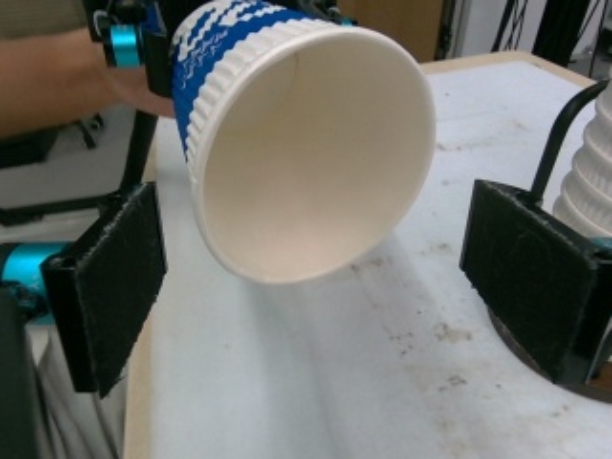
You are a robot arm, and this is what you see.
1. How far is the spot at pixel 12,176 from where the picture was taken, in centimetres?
About 170.9 cm
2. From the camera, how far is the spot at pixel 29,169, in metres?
About 1.766 m
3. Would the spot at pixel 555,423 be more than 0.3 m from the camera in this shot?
No
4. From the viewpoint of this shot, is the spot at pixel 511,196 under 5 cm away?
No
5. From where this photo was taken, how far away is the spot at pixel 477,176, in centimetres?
About 37.6 cm
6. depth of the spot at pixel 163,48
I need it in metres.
About 0.142 m
